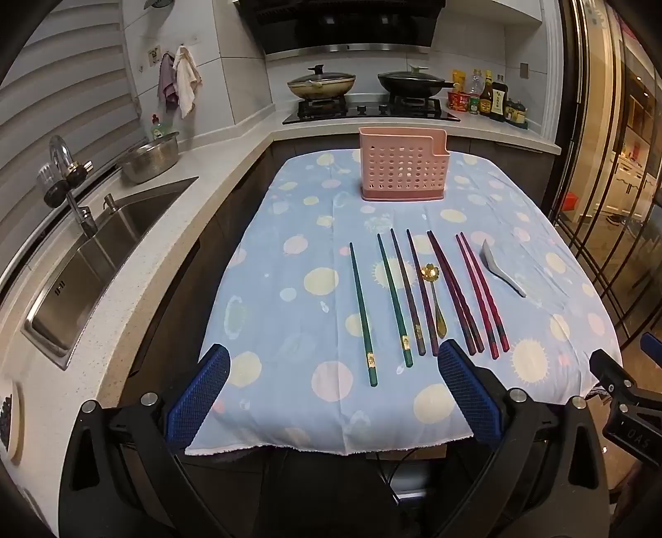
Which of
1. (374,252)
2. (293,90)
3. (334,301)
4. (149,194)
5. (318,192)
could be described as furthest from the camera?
(293,90)

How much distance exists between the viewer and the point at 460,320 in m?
0.30

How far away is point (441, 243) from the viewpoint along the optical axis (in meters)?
0.41

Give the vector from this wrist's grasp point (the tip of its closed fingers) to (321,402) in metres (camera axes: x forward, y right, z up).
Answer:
(0.114, -0.011, -0.107)

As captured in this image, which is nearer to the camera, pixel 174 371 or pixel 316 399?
pixel 316 399

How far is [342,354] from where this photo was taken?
0.28 metres

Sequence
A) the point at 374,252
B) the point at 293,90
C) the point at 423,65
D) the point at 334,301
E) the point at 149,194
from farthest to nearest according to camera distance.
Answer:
the point at 423,65 > the point at 293,90 > the point at 149,194 > the point at 374,252 > the point at 334,301

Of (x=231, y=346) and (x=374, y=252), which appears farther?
(x=374, y=252)

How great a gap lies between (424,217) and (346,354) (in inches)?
12.15

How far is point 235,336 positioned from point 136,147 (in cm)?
105.5

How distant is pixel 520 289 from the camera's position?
310 millimetres

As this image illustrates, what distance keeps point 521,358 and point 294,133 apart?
3.133ft

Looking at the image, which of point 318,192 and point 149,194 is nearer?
point 318,192

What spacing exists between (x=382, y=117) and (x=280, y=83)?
736 mm

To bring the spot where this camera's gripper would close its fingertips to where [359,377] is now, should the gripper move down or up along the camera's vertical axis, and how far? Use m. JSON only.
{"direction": "down", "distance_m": 0.085}

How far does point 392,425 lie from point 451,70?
1.65 meters

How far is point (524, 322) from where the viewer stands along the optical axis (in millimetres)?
277

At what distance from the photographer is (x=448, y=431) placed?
218 millimetres

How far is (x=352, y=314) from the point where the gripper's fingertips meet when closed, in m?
0.20

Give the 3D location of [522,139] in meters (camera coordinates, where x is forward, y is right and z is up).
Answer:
(0.753, 0.813, 0.550)

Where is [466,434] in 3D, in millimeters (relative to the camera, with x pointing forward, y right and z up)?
(219, 157, -193)

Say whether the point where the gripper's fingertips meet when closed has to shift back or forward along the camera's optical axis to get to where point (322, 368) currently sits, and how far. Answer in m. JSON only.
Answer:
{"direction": "forward", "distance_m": 0.142}

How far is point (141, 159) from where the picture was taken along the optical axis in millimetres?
635

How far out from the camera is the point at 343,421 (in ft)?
0.76

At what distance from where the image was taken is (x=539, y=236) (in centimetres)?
40.2

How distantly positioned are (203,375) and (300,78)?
123.4 centimetres

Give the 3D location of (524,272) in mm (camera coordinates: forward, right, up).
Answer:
(338, 324, -7)
